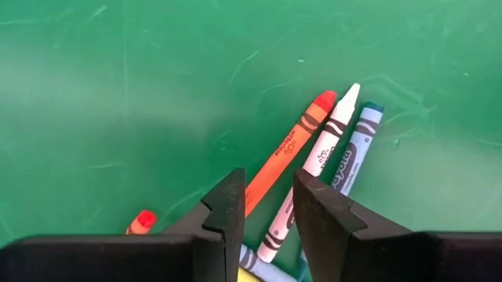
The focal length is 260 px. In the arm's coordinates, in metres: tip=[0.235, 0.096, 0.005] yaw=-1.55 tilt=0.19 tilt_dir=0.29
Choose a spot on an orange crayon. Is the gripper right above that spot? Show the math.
Orange crayon: at (295, 137)
Where the gripper would land: (272, 177)
Error right in the image ≈ 0.009 m
Error up in the image ≈ 0.019 m
Image right, in the arm's axes = (cos(yaw), sin(yaw)) = (cos(-1.55), sin(-1.55)) = (0.021, -1.000)
Image up, in the arm's axes = (-sin(yaw), cos(yaw)) = (1.000, 0.021)
Move = error right × image right + error up × image up = 0.009 × (0.021, -1.000) + 0.019 × (1.000, 0.021) = (0.019, -0.009) m
New position = tip + move = (0.235, 0.096) + (0.019, -0.009) = (0.254, 0.087) m
Distance to move = √(0.019² + (-0.009)²) = 0.021 m
Lined up (within 0.02 m)? 0.021 ≥ 0.02, so no
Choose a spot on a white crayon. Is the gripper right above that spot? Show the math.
White crayon: at (325, 149)
Where the gripper would land: (272, 177)
Error right in the image ≈ 0.023 m
Error up in the image ≈ 0.014 m
Image right, in the arm's axes = (cos(yaw), sin(yaw)) = (cos(-1.55), sin(-1.55)) = (0.021, -1.000)
Image up, in the arm's axes = (-sin(yaw), cos(yaw)) = (1.000, 0.021)
Move = error right × image right + error up × image up = 0.023 × (0.021, -1.000) + 0.014 × (1.000, 0.021) = (0.014, -0.023) m
New position = tip + move = (0.235, 0.096) + (0.014, -0.023) = (0.249, 0.073) m
Distance to move = √(0.014² + (-0.023)²) = 0.027 m
Lined up (within 0.02 m)? 0.027 ≥ 0.02, so no
